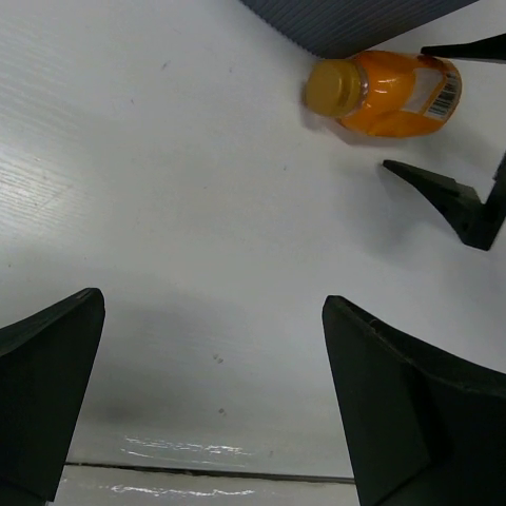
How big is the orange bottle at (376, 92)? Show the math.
Physical span ≈ 11.8 cm
Endpoints: (306, 85), (458, 101)
Span in the image = √((458 − 306)² + (101 − 85)²) = 153 px
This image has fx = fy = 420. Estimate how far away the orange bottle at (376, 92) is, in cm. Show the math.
Depth = focal length × physical span ÷ span in the image = 420 × 11.8 ÷ 153 = 32.4 cm
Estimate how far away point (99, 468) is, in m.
0.266
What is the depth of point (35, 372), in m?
0.101
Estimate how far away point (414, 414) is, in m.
0.077
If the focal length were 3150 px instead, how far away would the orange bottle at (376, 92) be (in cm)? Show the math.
Depth = focal length × physical span ÷ span in the image = 3150 × 11.8 ÷ 153 = 242.9 cm
